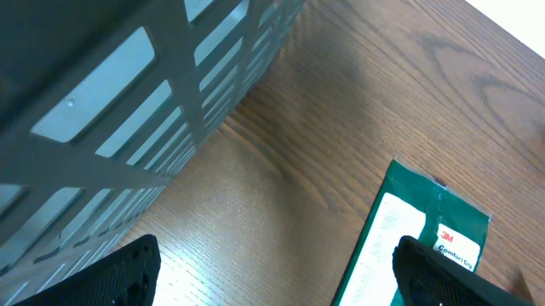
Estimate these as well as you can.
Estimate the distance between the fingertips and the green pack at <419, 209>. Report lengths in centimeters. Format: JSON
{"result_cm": 26.6}

